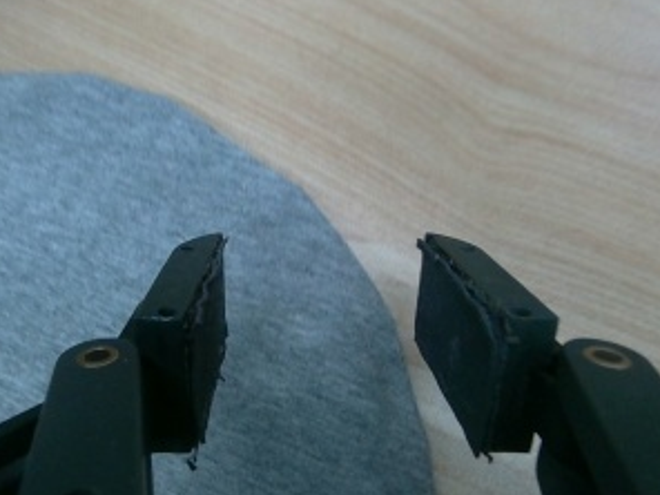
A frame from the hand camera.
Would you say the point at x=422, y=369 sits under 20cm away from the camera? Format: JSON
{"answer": true}
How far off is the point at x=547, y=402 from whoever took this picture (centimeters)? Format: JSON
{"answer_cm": 7.1}
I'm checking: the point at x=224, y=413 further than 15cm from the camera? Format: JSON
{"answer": false}
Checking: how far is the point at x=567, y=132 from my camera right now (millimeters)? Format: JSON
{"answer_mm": 144}
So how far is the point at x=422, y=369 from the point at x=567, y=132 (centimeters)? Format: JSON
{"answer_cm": 8.0}
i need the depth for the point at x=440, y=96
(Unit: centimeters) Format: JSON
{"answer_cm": 14.5}
